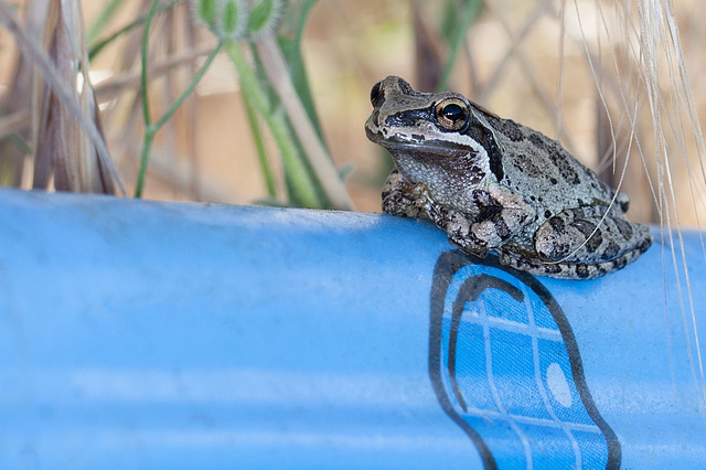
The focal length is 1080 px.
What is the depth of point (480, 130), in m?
0.14
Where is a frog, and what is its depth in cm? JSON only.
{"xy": [500, 185], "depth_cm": 13.8}
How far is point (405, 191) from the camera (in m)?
0.14
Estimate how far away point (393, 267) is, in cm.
11.8
